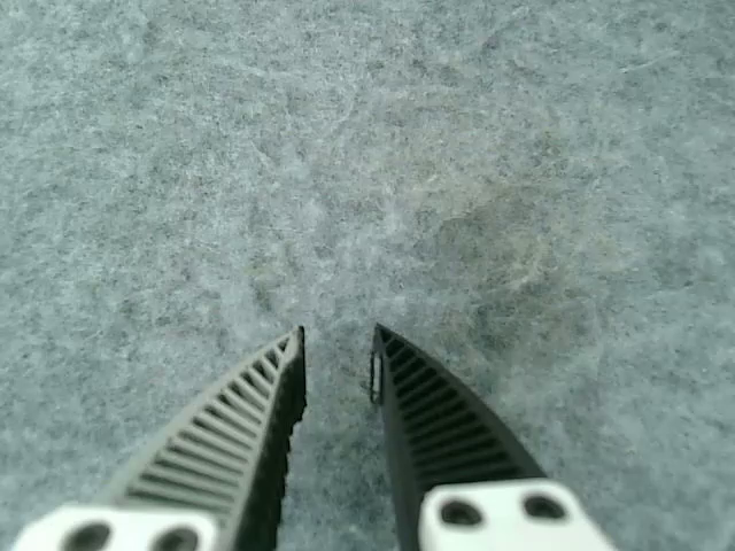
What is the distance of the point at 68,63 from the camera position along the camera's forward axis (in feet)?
0.67

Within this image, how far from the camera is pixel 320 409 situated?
162mm

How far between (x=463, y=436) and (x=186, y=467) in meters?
0.05

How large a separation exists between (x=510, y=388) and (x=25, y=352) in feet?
0.51

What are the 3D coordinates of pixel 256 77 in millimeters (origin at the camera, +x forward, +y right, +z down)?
(202, -43, -79)

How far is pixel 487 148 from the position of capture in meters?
0.19

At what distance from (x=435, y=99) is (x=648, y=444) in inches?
5.51

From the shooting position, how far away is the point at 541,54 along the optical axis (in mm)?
206

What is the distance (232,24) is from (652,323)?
193mm

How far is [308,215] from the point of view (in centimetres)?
18.3

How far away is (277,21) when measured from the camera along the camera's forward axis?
211mm

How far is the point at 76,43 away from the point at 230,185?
0.09 metres

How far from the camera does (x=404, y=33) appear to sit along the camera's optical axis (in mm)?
208

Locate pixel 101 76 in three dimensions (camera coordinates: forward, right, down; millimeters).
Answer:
(202, -103, -79)

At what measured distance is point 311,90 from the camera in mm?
200

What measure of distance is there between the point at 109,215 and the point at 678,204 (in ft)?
0.66

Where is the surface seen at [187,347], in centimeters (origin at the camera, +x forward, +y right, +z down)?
(16.8, -5.8, 2.2)

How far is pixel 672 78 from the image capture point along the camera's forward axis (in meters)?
0.20
